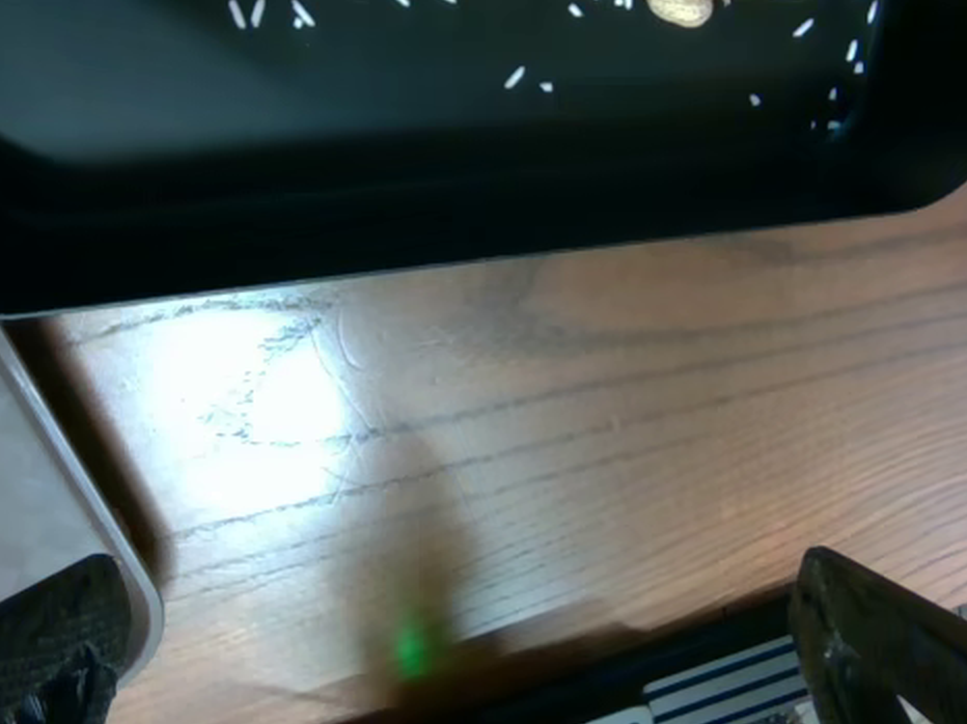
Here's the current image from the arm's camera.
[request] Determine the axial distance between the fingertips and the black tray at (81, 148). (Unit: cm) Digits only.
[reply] 10.4
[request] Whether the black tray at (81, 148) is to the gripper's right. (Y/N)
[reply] N.
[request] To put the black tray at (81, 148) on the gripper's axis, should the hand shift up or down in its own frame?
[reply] up
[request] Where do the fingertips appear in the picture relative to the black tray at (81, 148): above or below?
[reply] Below.
